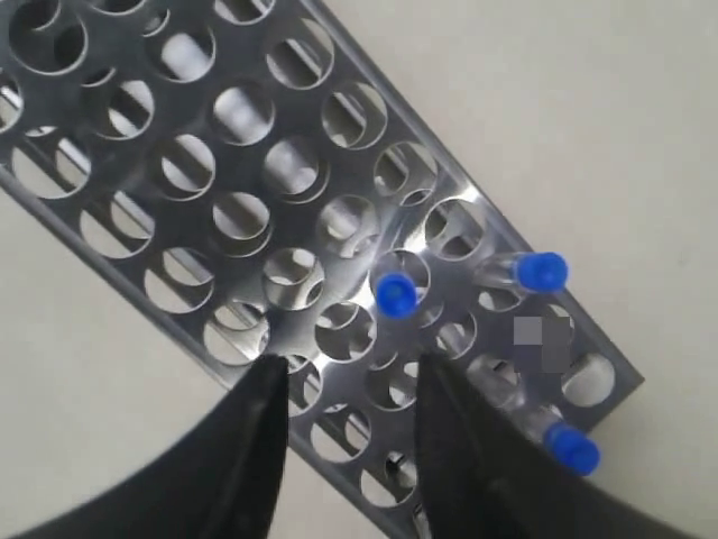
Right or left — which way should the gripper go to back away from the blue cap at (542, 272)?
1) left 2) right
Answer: 1)
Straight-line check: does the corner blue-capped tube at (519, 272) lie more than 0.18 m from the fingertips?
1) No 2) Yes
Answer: 1)
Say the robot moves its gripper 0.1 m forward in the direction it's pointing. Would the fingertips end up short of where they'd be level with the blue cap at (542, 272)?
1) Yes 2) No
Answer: 2)
